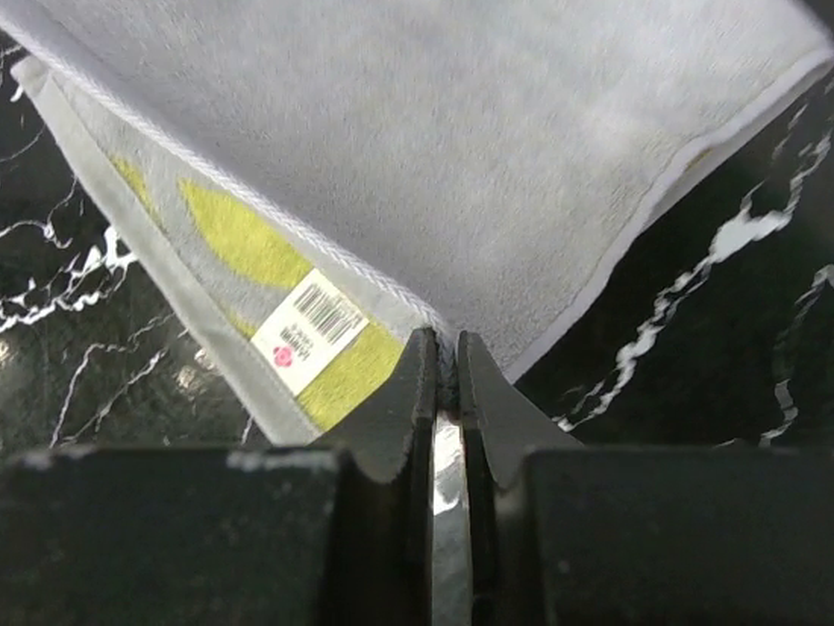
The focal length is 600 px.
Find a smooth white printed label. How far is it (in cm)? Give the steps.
Pixel: (313, 326)
Edges: (281, 306), (332, 358)
Apparent size = sqrt((332 - 281)^2 + (358 - 306)^2) = 73 px
Actual size: about 3.0 cm
Distance from the camera = focal length * actual size / apparent size = 600 * 3.0 / 73 = 24.7 cm
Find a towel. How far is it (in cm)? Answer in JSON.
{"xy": [457, 94], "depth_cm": 21.7}
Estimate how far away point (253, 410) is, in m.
0.244
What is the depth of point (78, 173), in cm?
26.5
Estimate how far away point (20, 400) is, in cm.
26.4
